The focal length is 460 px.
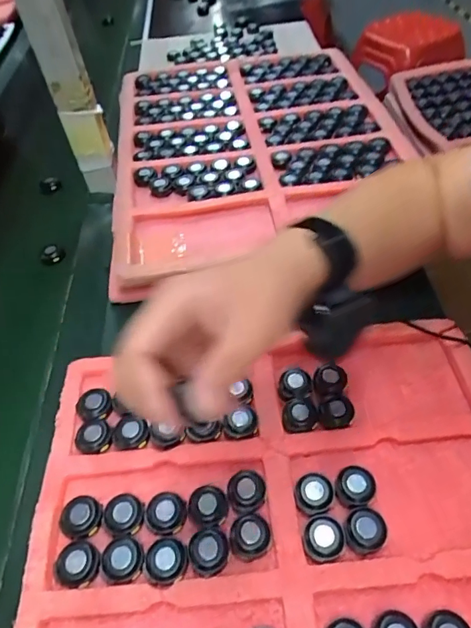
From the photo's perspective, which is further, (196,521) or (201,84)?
(201,84)

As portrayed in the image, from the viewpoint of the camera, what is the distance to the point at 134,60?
1117 millimetres

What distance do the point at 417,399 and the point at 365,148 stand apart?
1.185 ft

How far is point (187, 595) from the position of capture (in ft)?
1.009

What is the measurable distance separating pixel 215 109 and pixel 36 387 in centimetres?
51.8

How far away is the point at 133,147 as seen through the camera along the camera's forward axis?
66.5 cm

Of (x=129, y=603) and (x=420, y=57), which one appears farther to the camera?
(x=420, y=57)

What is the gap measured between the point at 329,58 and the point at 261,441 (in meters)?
0.712

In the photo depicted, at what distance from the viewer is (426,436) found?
14.82 inches

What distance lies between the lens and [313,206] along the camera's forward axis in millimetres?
541

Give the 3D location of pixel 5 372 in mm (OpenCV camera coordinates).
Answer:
(-367, 93, 732)

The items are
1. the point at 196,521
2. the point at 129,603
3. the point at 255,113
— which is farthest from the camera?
the point at 255,113

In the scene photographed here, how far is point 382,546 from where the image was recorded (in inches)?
12.73

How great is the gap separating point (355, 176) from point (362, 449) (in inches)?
13.50

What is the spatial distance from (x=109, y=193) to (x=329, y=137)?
1.045 feet

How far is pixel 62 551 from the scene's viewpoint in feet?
1.088

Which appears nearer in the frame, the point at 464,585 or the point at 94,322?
the point at 464,585

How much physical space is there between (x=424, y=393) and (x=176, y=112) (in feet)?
1.830

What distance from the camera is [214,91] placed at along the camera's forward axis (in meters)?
0.755

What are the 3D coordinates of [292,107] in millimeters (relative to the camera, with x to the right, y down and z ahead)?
(88, -316, 703)

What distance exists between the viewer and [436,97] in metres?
0.887

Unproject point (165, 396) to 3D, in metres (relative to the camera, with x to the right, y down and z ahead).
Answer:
(-0.033, 0.039, 0.219)

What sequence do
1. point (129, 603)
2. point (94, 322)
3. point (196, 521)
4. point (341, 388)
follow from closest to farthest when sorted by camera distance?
point (129, 603), point (196, 521), point (341, 388), point (94, 322)
